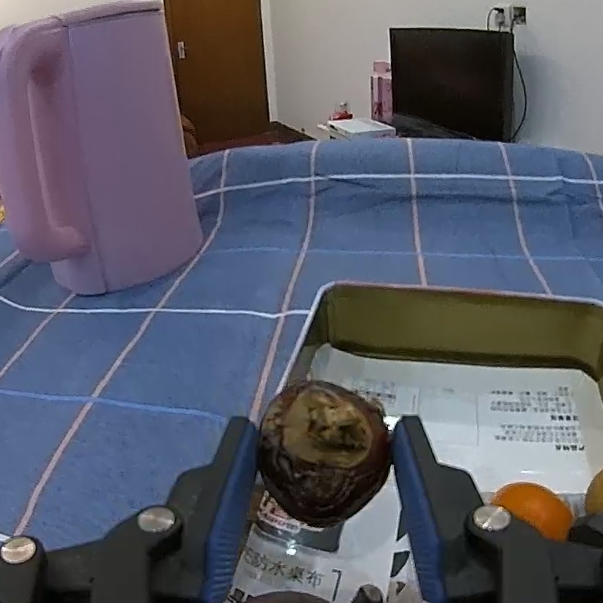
Q: In image coordinates, is the dark fruit @ (326, 456) located right or left of the orange @ (527, 501)?
A: left
Q: Would a 0.09 metres gap between the fingers be too small for the dark fruit @ (326, 456)?
A: no
